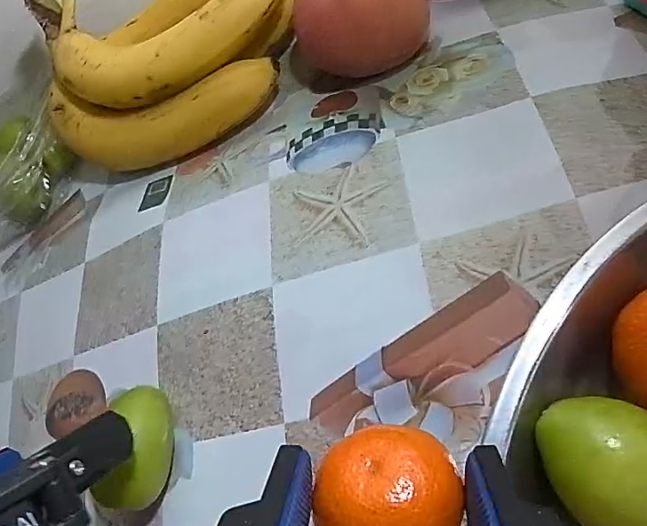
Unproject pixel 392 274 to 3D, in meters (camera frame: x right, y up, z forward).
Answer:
(0.028, -0.005, 0.220)

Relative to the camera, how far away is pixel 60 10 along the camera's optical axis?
31.8 centimetres

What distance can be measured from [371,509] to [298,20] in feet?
0.793

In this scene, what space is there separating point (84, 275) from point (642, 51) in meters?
0.334

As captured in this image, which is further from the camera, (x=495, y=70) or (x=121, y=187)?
(x=121, y=187)

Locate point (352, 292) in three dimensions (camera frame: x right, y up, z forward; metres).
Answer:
(0.012, -0.012, 0.223)

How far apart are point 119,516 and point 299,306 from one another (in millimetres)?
132

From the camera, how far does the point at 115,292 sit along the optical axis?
290 mm

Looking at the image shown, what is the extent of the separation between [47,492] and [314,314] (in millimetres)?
132

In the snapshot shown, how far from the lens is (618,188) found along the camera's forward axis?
0.635 ft

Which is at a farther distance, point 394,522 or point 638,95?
point 638,95

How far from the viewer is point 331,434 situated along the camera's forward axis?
19.9cm

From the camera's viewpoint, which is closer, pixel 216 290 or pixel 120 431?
pixel 120 431

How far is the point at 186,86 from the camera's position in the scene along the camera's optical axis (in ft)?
0.987

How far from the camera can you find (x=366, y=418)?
19.5 centimetres

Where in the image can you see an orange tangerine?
(387, 496)

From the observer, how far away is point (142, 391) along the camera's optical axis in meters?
0.223

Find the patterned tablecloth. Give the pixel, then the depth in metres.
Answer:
(226,289), 0.253 metres

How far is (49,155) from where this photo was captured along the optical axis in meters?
0.361
